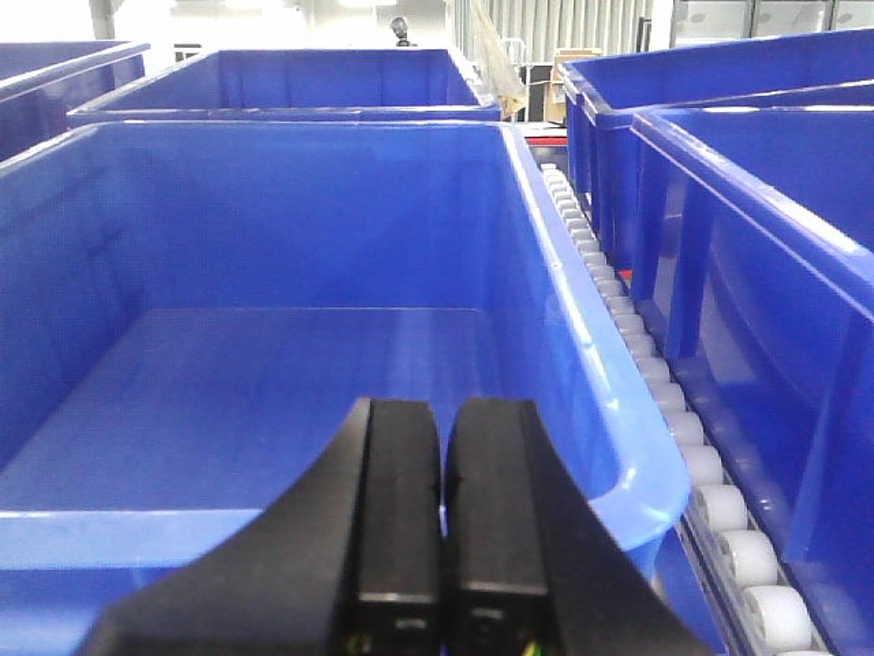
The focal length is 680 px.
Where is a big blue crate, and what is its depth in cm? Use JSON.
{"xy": [402, 82], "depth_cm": 95.2}
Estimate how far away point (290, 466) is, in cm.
40.6
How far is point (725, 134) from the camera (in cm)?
55.9
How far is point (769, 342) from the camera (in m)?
0.367
